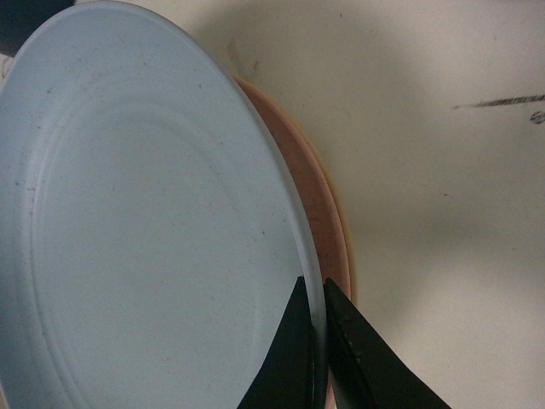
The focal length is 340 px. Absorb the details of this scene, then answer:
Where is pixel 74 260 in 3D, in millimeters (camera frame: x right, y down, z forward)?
(-106, 28, 180)

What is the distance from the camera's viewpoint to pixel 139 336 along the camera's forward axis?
15.4cm

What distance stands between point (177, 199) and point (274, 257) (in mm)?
49

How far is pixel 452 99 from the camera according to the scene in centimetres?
14.6

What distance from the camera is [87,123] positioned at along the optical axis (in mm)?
164

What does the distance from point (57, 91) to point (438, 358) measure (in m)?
0.21

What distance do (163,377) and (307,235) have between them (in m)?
0.11

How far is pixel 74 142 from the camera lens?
0.562 ft

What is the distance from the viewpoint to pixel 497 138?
135 millimetres

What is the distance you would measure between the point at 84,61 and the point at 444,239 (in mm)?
173

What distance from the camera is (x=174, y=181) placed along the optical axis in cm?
13.7

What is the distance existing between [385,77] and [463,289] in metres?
0.10

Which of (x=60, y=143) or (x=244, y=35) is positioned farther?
(x=244, y=35)

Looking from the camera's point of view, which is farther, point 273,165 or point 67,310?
point 67,310

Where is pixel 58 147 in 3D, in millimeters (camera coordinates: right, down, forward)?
(-113, -32, 177)

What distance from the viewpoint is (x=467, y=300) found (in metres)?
0.14

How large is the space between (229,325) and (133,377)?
0.07 meters

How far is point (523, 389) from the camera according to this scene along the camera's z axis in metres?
0.13

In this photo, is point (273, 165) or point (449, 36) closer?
point (273, 165)

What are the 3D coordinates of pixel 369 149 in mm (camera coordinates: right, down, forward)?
(47, -29, 164)

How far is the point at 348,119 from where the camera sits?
170 mm

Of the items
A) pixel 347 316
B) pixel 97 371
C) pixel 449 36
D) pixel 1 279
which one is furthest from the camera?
pixel 1 279

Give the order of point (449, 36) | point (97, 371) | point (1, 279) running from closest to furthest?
point (449, 36) → point (97, 371) → point (1, 279)
